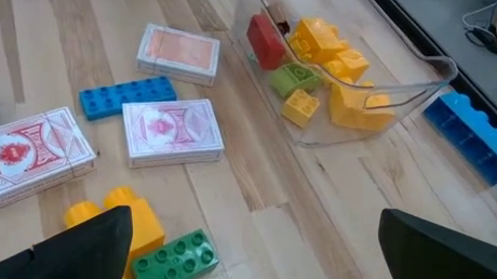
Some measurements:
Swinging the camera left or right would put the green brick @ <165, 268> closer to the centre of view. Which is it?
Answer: left
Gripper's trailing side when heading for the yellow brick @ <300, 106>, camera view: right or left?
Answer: left
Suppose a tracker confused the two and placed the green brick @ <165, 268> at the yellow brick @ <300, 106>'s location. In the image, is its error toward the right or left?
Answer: right
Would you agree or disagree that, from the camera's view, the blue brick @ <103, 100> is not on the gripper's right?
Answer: agree
